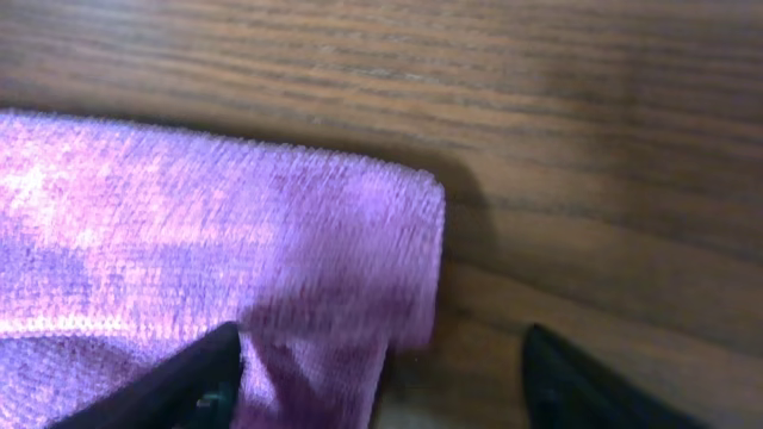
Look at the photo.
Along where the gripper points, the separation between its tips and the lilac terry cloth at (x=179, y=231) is 0.8 inches.
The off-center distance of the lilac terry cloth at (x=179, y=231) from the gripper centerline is 2.1 inches left.
